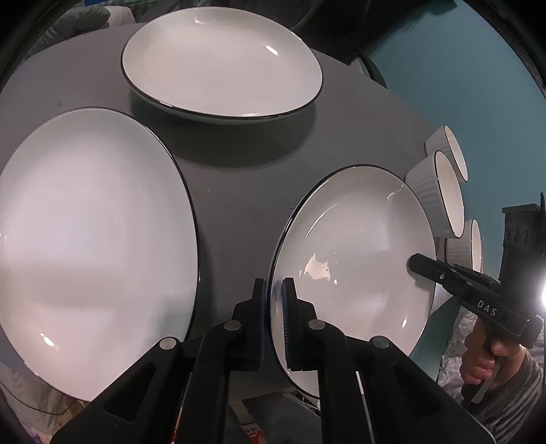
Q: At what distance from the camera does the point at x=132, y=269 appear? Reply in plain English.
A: About 4.2 inches.
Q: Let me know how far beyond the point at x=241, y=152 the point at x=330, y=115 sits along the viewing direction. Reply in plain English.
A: 1.7 inches farther.
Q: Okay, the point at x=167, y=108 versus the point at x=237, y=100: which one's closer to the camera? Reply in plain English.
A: The point at x=167, y=108 is nearer.
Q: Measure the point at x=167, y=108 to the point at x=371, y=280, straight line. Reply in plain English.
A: Around 7.7 inches.
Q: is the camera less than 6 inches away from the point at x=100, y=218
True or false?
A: True
